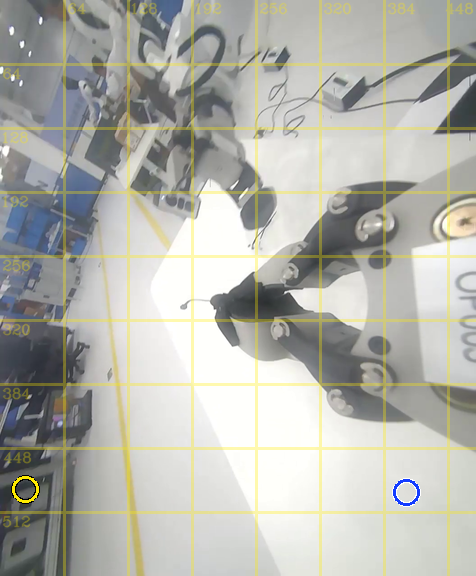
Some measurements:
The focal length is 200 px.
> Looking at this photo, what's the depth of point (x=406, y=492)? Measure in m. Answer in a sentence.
By my estimate, point (x=406, y=492) is 0.21 metres from the camera.
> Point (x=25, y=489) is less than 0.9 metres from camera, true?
no
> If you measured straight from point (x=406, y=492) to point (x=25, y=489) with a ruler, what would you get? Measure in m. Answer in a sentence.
A string stretched from point (x=406, y=492) to point (x=25, y=489) would measure 3.41 metres.
